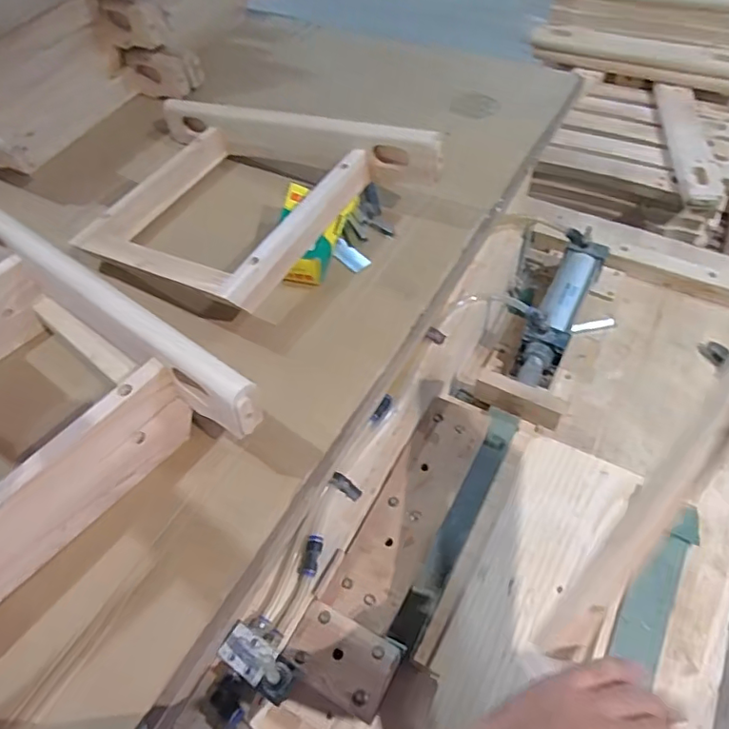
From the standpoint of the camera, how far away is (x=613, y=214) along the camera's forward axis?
120.6 cm

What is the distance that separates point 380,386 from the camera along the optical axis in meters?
0.625

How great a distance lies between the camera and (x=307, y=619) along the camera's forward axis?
1.822ft

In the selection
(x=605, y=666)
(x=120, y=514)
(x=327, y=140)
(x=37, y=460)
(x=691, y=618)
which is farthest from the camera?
(x=327, y=140)

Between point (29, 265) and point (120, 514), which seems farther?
point (29, 265)

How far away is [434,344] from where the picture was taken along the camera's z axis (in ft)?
2.434

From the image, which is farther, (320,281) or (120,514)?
(320,281)

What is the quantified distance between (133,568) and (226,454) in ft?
0.444

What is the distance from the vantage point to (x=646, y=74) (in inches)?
50.30

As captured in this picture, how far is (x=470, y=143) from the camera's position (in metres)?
0.861

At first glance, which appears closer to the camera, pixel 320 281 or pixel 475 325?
pixel 320 281

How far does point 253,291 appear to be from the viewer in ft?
2.036

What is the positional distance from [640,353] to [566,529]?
0.301m

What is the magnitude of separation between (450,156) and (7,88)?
64.5 centimetres

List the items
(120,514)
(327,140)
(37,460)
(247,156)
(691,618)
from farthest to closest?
(247,156) > (327,140) > (691,618) > (120,514) > (37,460)

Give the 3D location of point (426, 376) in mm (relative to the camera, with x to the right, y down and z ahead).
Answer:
(81, 15, 715)

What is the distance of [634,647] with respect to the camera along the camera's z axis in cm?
56.9

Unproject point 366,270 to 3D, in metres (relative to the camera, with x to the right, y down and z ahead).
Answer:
(0.003, -0.120, 0.710)

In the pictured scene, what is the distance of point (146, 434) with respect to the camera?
0.550 m

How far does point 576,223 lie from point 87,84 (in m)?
0.865

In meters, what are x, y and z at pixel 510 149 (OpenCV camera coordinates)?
(0.224, -0.329, 0.848)

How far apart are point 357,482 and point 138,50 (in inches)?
33.43

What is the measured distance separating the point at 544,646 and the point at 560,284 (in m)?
0.540
